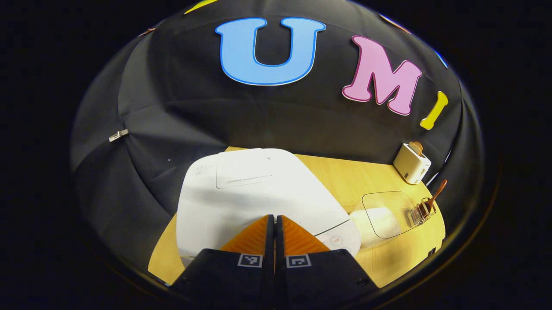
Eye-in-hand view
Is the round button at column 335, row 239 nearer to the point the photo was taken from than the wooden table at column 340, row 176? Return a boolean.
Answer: true
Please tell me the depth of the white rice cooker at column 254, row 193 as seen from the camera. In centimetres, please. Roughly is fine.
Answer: 20 cm
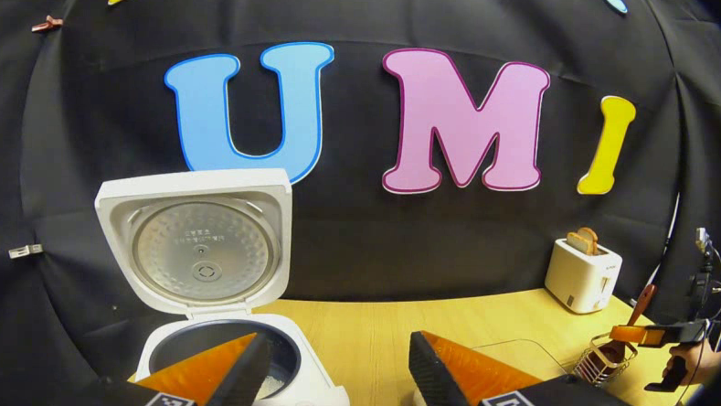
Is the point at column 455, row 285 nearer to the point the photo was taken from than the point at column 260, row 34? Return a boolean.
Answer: false
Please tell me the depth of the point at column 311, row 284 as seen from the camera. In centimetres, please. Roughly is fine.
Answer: 68 cm
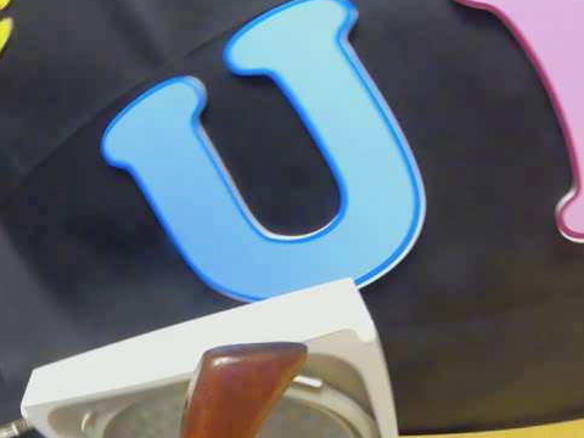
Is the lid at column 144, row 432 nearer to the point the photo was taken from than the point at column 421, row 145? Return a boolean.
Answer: true
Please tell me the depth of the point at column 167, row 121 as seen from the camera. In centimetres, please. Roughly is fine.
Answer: 37 cm
